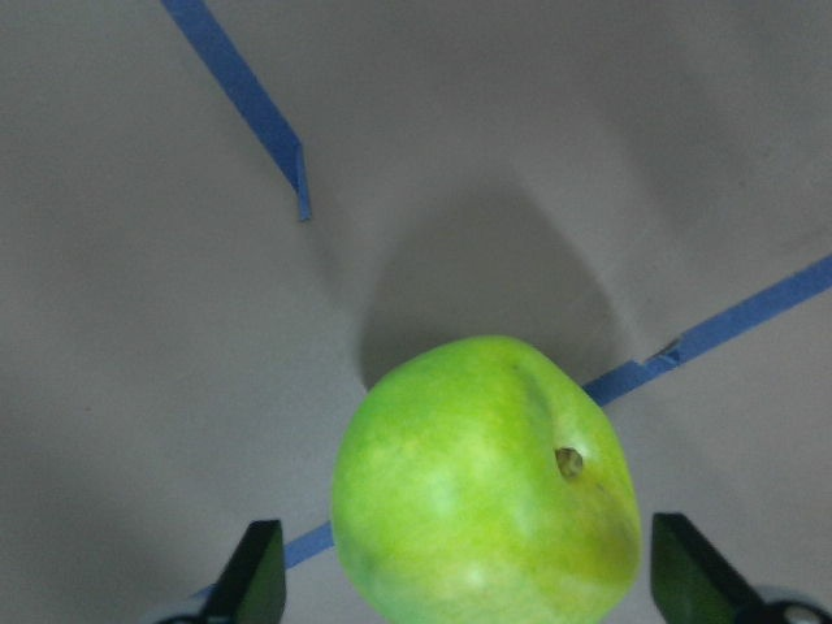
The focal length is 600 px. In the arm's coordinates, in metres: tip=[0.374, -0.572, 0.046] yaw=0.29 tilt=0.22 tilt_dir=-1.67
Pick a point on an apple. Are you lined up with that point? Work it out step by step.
Apple: pixel (486, 507)
Where the gripper would land: (464, 533)
Error right in the picture ≈ 0.006 m
Error up in the picture ≈ 0.022 m
Picture right, in the arm's axes = (cos(yaw), sin(yaw)) = (cos(0.29), sin(0.29)) = (0.958, 0.286)
Picture up, in the arm's axes = (-sin(yaw), cos(yaw)) = (-0.286, 0.958)
Move = error right * picture right + error up * picture up = 0.006 * (0.958, 0.286) + 0.022 * (-0.286, 0.958) = (-0.001, 0.023) m
Target = tip + move = (0.374, -0.572) + (-0.001, 0.023) = (0.373, -0.549) m
Distance to move = sqrt((-0.001)^2 + 0.023^2) = 0.023 m
Lined up (within 0.02 m)? 0.023 >= 0.02, so no
